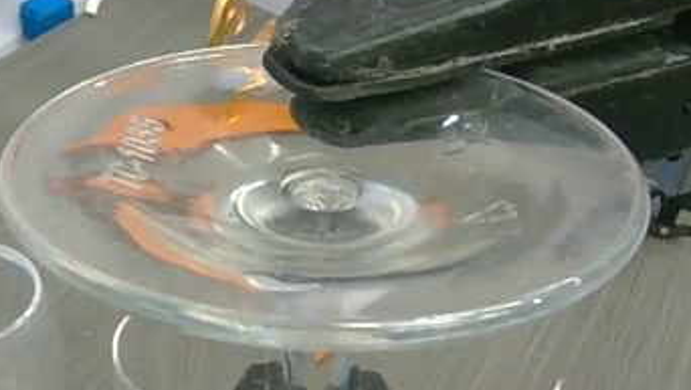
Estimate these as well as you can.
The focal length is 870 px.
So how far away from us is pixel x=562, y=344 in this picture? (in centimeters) 61.4cm
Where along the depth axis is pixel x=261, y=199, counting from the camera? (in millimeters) 102mm
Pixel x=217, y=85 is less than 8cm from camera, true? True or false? False
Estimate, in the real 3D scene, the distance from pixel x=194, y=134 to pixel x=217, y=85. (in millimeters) 9mm
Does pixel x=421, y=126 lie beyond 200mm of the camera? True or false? False
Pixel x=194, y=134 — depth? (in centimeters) 10.9cm
